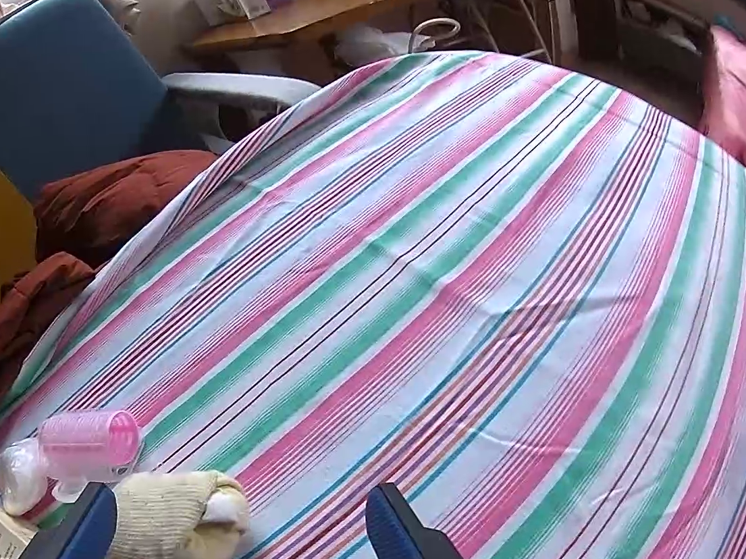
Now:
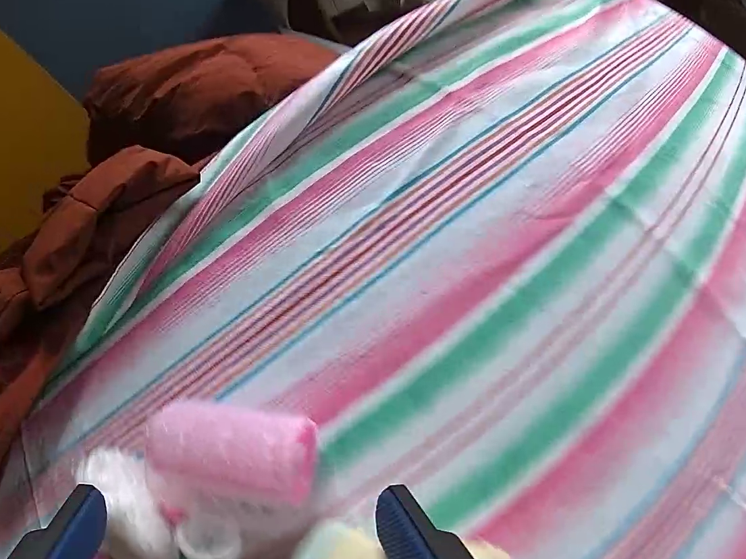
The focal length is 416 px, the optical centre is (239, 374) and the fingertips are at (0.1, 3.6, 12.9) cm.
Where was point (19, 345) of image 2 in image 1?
out of view
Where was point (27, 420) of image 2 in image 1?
out of view
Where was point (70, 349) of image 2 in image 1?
[8, 393]
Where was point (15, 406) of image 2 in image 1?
out of view
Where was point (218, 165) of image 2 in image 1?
[109, 267]
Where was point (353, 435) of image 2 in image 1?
[161, 429]
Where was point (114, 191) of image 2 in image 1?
[38, 285]
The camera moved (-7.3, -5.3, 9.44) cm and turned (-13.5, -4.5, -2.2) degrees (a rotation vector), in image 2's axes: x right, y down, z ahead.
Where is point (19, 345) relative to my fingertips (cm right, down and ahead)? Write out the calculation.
Match in image 1: out of view, so can't triangulate
Depth by eye ≈ 24.6 cm
Right of the camera ≈ -14.4 cm
Down from the camera ≈ -1.9 cm
Offset = (right, down, depth) − fingertips = (-14.4, -1.9, 24.6) − (0.1, 3.6, 12.9) = (-14.5, -5.5, 11.7) cm
Is that point where the fingertips would close? no
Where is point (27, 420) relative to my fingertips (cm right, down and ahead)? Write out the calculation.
Match in image 1: out of view, so can't triangulate
Depth by eye ≈ 25.5 cm
Right of the camera ≈ -14.4 cm
Down from the camera ≈ 3.1 cm
Offset = (right, down, depth) − fingertips = (-14.4, 3.1, 25.5) − (0.1, 3.6, 12.9) = (-14.5, -0.5, 12.6) cm
Is that point where the fingertips would close? no
